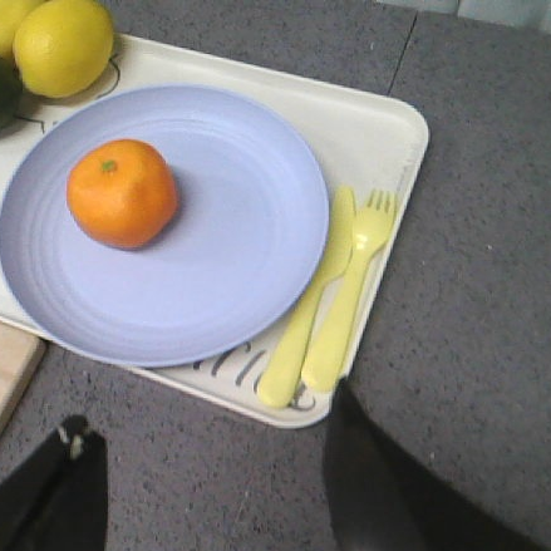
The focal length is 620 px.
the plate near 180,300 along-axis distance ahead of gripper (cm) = 30
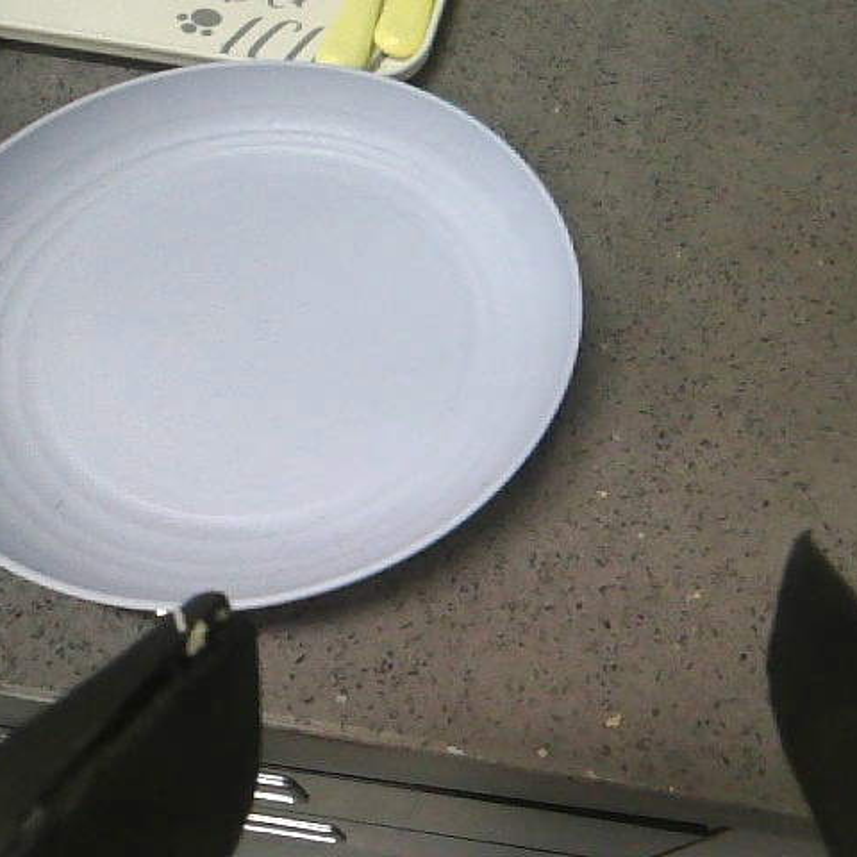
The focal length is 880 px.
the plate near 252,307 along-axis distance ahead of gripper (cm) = 22
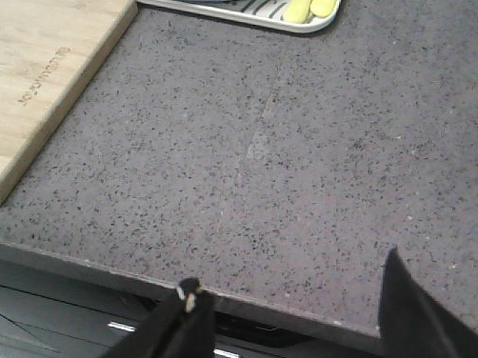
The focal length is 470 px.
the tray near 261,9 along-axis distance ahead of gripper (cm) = 39
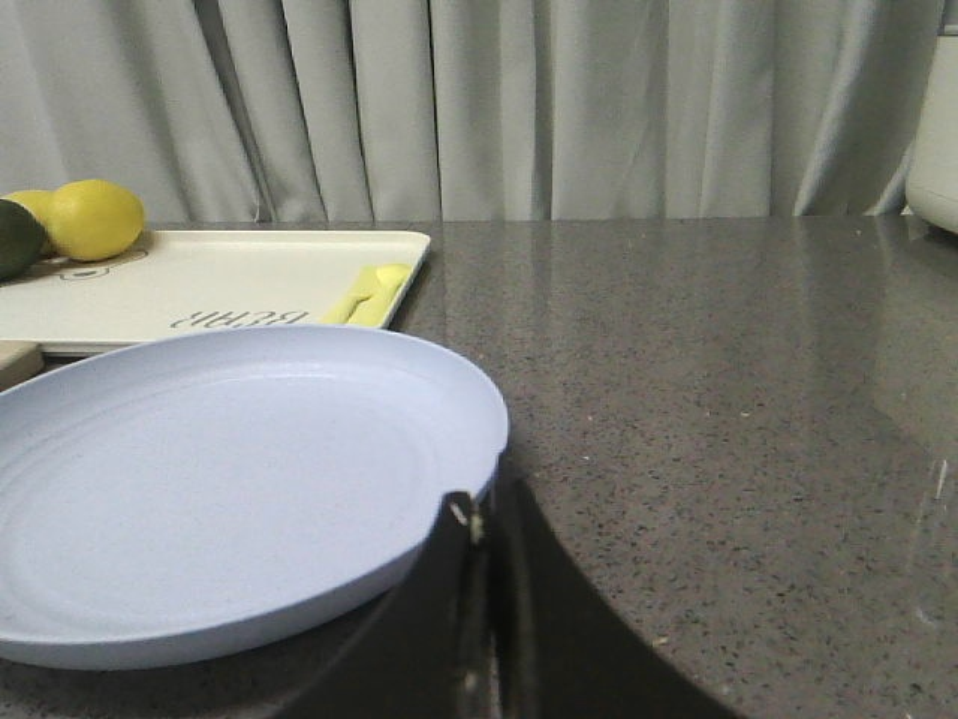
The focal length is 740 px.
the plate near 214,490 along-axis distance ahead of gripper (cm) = 16
